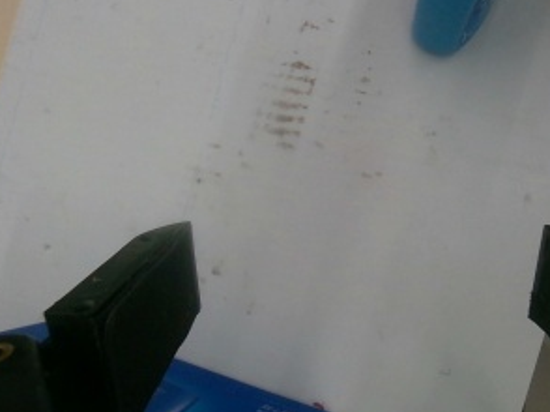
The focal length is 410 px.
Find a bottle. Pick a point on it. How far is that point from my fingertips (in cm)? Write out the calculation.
Where the fingertips would meet: pixel (358, 242), depth ≈ 11.4 cm
Bottle: pixel (451, 19), depth ≈ 26.8 cm
Ahead = object depth - fingertip depth = 26.8 - 11.4 = 15.4 cm
Right of the fingertips ≈ 7.5 cm
Down from the fingertips ≈ -13.7 cm
Distance = √(ahead² + right² + down²) = √(15.4² + 7.5² + (-13.7)²) = 21.9 cm
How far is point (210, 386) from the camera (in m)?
0.304
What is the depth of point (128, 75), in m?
0.351
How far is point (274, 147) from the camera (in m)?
0.331
